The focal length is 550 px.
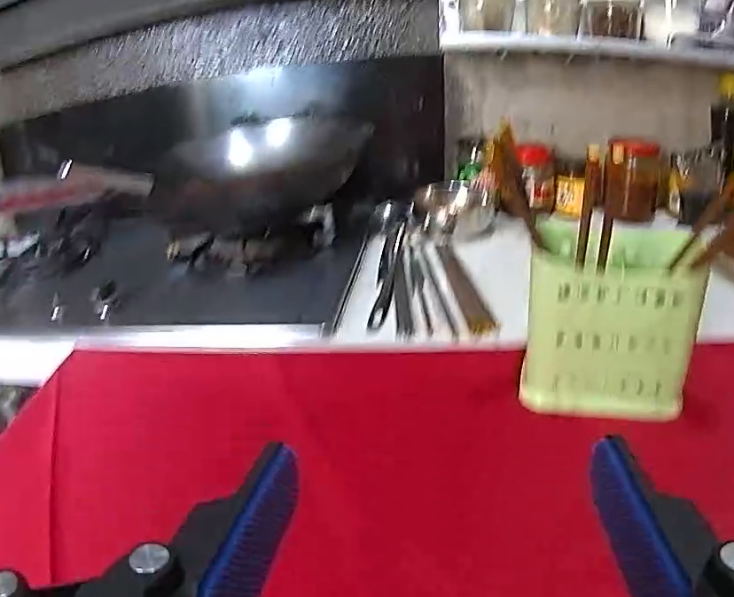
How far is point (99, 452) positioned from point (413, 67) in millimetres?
698

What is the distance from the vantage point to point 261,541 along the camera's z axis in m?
0.094

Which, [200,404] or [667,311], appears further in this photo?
[200,404]

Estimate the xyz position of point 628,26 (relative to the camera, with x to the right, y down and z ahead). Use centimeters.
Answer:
(35.9, -39.5, 64.5)

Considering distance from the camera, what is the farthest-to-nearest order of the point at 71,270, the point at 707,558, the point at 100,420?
the point at 71,270
the point at 100,420
the point at 707,558

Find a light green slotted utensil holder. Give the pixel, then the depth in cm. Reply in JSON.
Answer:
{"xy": [612, 331], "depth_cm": 38.0}

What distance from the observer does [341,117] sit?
86.4 centimetres

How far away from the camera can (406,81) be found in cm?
82.3

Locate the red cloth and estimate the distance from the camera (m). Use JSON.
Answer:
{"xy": [426, 428], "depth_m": 0.420}

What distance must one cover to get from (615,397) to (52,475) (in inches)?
18.87

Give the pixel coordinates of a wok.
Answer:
(267,162)

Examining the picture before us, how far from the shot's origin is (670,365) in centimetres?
37.7

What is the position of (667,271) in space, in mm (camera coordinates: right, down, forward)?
(214, -21, 349)

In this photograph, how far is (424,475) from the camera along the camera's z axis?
377 millimetres

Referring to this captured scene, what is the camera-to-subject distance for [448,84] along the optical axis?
82.2 cm

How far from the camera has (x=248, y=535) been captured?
8.7cm

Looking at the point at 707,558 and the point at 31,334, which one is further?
the point at 31,334

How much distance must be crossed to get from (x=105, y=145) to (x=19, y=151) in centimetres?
24.6

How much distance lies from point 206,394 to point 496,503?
280mm

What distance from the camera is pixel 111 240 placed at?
2.941ft
